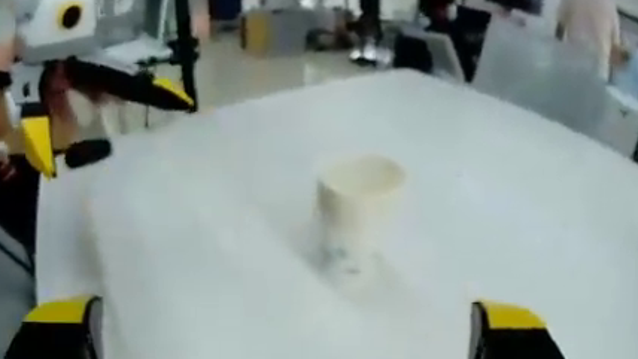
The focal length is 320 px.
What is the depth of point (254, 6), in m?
5.357
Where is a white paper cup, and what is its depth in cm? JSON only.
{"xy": [358, 189], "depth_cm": 24.1}
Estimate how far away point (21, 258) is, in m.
0.276
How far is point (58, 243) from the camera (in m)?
0.319
